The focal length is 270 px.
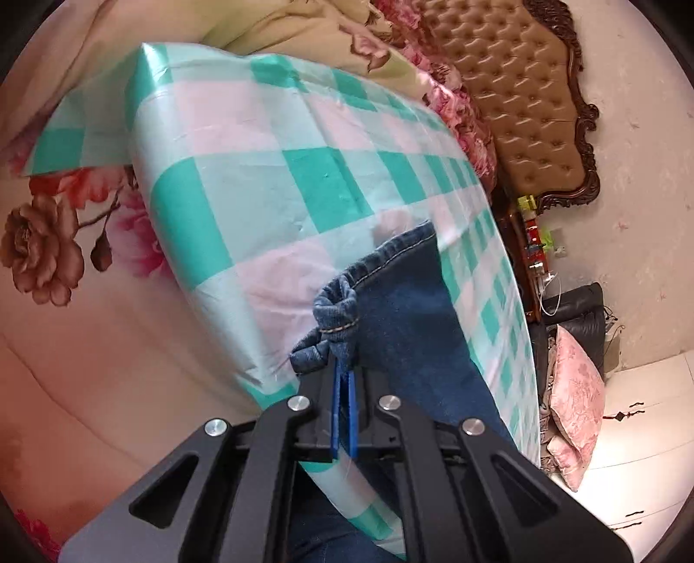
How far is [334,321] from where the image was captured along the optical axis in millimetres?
114

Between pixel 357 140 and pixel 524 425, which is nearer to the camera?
pixel 357 140

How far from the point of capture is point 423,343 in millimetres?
189

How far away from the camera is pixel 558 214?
117.7 centimetres

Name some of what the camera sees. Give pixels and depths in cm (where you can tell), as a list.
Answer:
- floral bedspread (57, 242)
- teal-and-white checked cloth (277, 182): 13.7 cm
- tufted brown headboard (525, 103): 95.5 cm
- pink cushion (577, 389)

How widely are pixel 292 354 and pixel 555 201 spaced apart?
1.624 m

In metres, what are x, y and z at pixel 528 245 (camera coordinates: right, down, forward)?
(0.915, -0.199, 1.133)

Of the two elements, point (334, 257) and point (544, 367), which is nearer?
point (334, 257)

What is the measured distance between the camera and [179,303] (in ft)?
0.656

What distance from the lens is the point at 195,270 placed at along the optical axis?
10.4cm

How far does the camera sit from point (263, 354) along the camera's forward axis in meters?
0.113

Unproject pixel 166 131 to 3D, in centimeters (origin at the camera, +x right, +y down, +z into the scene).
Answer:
(-9.1, -7.7, 9.6)

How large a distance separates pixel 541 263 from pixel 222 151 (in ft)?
4.836

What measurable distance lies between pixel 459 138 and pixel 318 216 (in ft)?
2.401

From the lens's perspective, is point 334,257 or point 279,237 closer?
point 279,237

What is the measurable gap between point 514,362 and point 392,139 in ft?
1.514

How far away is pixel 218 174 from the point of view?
112 millimetres

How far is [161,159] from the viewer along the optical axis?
0.317ft
